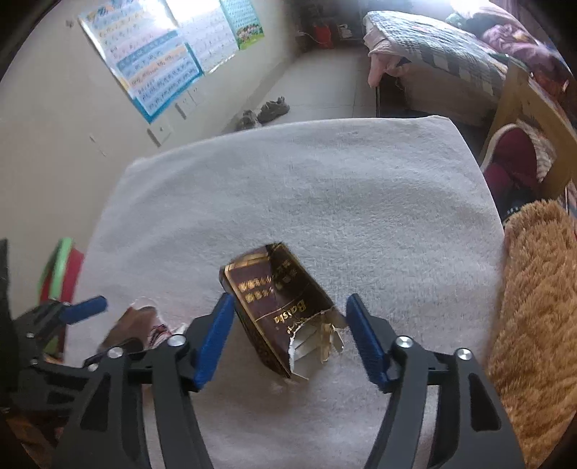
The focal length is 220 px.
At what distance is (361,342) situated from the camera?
8.8 centimetres

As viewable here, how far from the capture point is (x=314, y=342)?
0.386 feet

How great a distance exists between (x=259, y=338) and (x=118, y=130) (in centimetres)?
74.9

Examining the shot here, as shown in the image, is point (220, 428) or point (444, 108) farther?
point (444, 108)

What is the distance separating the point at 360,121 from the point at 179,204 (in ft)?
0.760

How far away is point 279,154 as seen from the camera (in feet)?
0.733

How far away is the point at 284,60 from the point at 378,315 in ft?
6.464

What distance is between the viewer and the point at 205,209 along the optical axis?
0.215m

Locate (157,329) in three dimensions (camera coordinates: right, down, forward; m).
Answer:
(-0.096, 0.062, 0.133)

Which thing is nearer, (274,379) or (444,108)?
(274,379)

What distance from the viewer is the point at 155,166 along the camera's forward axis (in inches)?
11.42

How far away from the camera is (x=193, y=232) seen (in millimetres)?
206

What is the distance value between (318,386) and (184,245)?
0.171 m

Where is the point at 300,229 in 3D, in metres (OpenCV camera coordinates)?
(0.010, -0.011, 0.177)

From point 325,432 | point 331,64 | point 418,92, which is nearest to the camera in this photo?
point 325,432

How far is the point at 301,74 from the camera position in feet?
4.245

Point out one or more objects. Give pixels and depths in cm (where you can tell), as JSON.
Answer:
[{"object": "tan fluffy cushion", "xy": [537, 307]}, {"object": "torn dark brown carton", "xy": [278, 307], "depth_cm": 12.2}]

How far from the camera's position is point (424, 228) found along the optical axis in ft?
0.496
